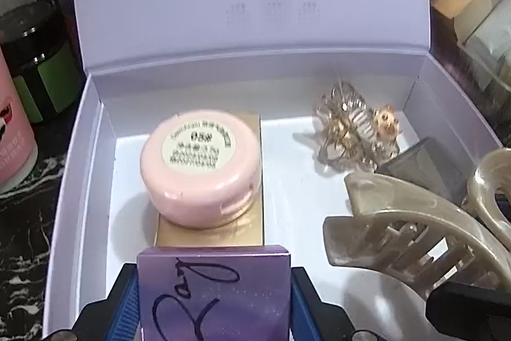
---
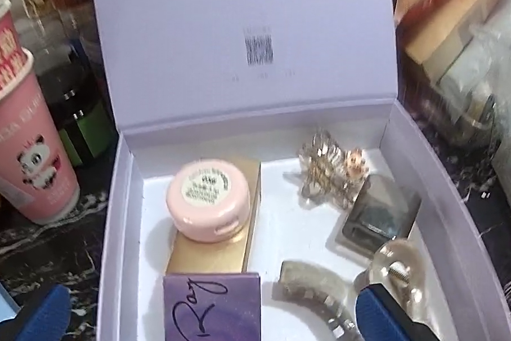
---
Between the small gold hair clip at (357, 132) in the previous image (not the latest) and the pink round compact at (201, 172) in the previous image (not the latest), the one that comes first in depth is the pink round compact.
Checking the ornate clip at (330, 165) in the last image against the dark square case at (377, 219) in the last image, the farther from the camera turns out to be the ornate clip.
